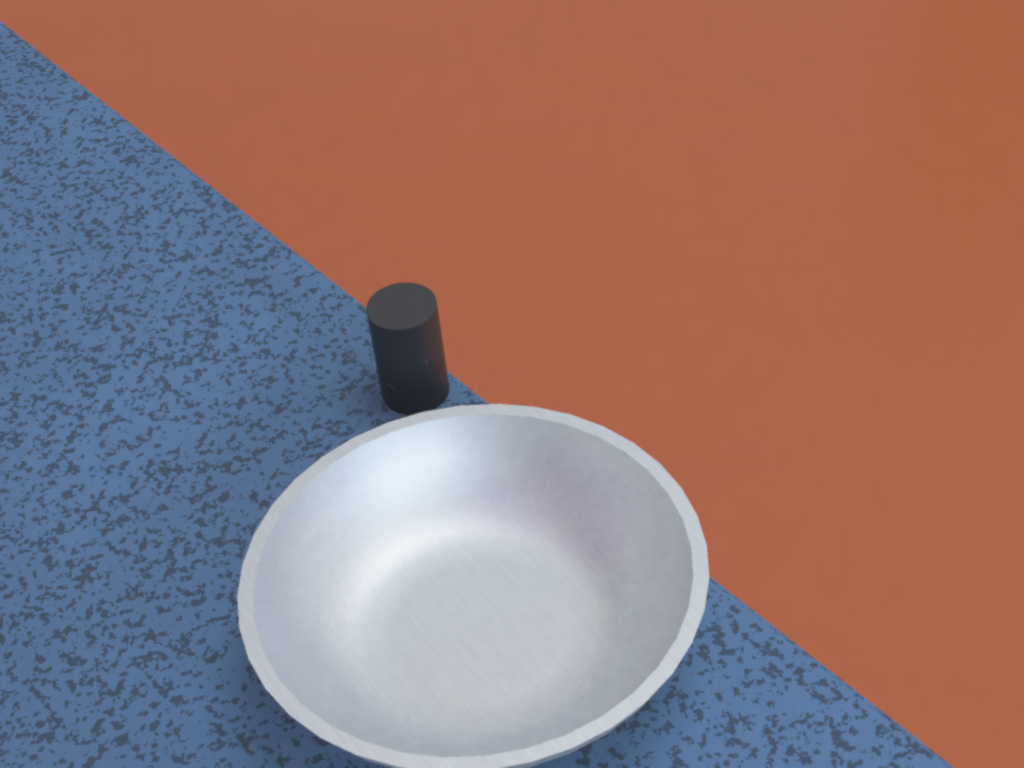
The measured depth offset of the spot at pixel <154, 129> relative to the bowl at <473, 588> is 120.4 cm.
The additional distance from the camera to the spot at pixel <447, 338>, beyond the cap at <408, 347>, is 95.1 cm.
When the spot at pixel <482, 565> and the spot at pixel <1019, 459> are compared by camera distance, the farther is the spot at pixel <1019, 459>.
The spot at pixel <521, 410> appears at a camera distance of 37.8 cm.
